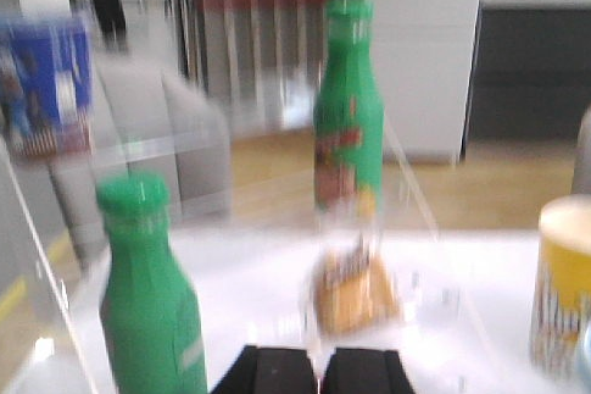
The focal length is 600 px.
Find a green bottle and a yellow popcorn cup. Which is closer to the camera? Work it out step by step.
Green bottle: at (151, 323), depth ≈ 39.1 cm
Yellow popcorn cup: at (581, 232), depth ≈ 62.9 cm
Comparison: 39.1 < 62.9
Answer: green bottle
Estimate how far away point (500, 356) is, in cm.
70.2
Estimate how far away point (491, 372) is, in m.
0.678
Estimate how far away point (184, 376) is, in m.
0.421
